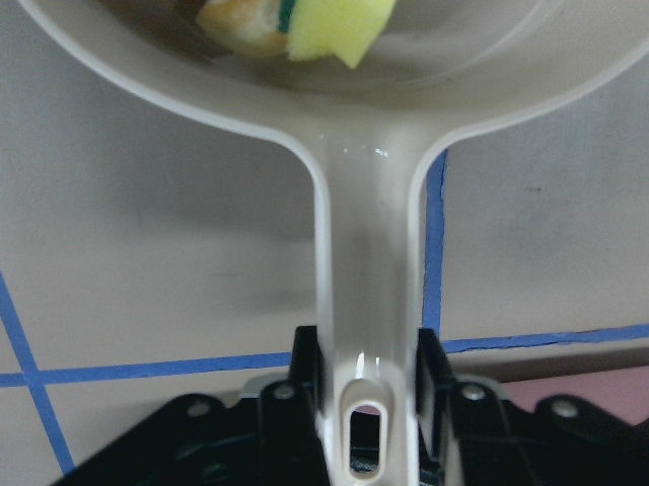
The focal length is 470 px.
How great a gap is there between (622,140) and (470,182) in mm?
80

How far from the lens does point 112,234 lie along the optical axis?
0.770 feet

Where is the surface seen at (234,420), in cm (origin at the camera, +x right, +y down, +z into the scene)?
(-2.0, 3.8, 10.1)

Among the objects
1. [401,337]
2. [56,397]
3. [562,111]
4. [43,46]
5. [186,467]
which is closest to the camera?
[186,467]

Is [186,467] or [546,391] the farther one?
[546,391]

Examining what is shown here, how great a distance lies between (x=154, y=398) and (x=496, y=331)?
0.648 ft

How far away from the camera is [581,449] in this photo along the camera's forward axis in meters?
0.094

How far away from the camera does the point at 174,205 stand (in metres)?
0.232

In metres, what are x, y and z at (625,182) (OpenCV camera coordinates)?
(0.154, -0.031, 0.243)

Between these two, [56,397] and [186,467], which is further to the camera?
[56,397]

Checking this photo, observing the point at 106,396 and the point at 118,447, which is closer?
the point at 118,447

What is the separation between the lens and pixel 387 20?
0.173m

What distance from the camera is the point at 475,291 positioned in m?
0.256

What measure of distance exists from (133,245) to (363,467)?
158 millimetres

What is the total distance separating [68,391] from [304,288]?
0.479ft

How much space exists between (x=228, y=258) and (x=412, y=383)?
0.436 ft

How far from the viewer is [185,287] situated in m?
0.246

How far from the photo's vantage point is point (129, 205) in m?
0.230

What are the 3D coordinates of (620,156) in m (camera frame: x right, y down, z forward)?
(0.149, -0.044, 0.239)

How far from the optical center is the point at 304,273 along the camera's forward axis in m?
0.248

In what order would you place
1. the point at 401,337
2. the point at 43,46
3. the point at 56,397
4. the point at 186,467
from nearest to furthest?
the point at 186,467 < the point at 401,337 < the point at 43,46 < the point at 56,397

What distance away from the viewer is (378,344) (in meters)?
0.146

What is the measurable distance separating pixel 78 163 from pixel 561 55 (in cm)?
20.6
